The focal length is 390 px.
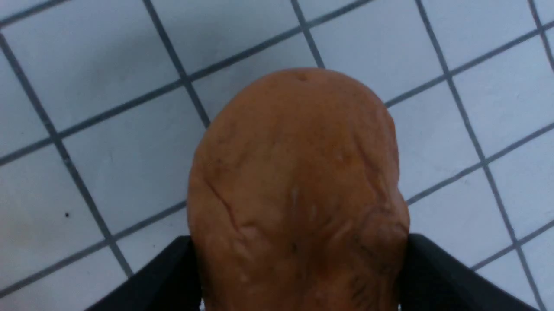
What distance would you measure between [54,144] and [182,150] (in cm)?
4.8

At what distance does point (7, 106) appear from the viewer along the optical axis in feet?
0.483

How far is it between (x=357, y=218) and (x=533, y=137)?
0.443 ft

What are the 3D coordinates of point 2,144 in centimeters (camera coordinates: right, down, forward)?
(-10.7, -0.7, 14.8)

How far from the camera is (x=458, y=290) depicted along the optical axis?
0.272 feet

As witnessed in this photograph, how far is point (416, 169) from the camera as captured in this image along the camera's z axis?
17.7cm

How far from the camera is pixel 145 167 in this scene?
6.25 inches

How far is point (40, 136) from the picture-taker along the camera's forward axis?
151 mm

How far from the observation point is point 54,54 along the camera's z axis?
0.148 meters

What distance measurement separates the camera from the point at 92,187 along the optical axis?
156 mm

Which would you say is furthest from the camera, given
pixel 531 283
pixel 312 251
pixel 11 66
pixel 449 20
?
pixel 531 283

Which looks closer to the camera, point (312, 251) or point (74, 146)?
point (312, 251)

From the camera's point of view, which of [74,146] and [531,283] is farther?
[531,283]

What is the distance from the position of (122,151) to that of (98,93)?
0.078 ft

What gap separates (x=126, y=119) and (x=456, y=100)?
142 millimetres

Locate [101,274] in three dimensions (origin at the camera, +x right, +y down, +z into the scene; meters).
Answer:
(-0.075, 0.045, 0.160)

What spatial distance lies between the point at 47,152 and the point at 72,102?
2.2 centimetres

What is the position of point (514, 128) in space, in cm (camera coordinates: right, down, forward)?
(10.6, -1.6, 18.3)

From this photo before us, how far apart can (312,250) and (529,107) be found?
14.6cm

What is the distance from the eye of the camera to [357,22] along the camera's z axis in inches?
6.53

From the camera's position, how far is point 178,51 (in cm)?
15.6

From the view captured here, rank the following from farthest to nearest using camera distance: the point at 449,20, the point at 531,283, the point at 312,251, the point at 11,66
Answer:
the point at 531,283 > the point at 449,20 > the point at 11,66 > the point at 312,251

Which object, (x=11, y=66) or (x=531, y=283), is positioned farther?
(x=531, y=283)
